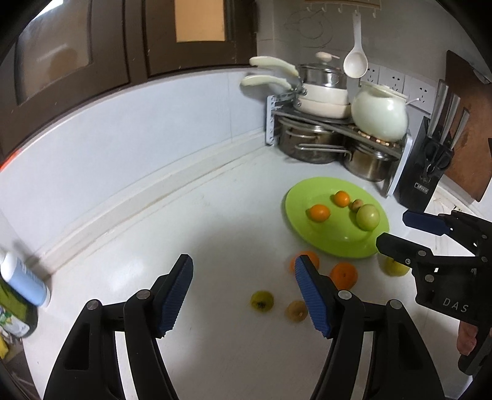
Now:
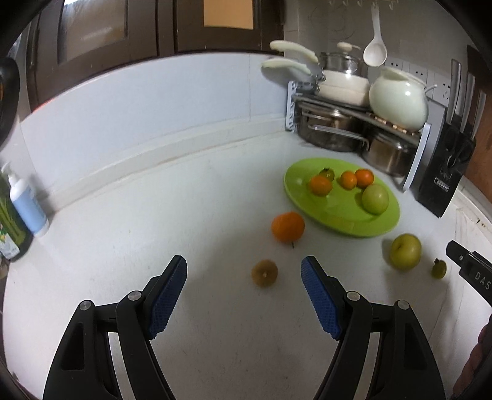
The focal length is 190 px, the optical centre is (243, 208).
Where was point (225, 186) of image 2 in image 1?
[230, 225]
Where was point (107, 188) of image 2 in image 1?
[102, 241]
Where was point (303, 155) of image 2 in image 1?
[292, 174]
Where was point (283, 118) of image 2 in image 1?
[263, 134]
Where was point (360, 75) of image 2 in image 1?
[340, 87]
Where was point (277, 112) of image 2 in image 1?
[257, 128]
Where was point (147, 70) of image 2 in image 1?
[122, 104]
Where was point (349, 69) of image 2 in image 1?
[329, 82]
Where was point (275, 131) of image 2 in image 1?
[256, 148]
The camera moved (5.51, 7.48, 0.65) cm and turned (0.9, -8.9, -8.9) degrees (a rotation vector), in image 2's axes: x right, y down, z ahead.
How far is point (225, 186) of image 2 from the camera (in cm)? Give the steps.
Match in image 1: (230, 225)
Lens distortion: small
Without the rotation = (230, 225) rotated by (-0.9, 8.9, 8.9) degrees = (257, 228)
Disparity in y = 228 - 186 = 42 px
Pixels from centre = 228 - 208 = 20 px
Depth = (focal length × move down - pixels from centre × move ahead) / disparity = (190 × 7.48 - 20 × 0.65) / 42 = (1421.2 - 13) / 42 = 1408.2 / 42 = 33.5 cm
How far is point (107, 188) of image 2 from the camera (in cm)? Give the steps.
Match in image 1: (102, 241)
Lens distortion: too large to triangulate
Estimated depth ≈ 34.2 cm
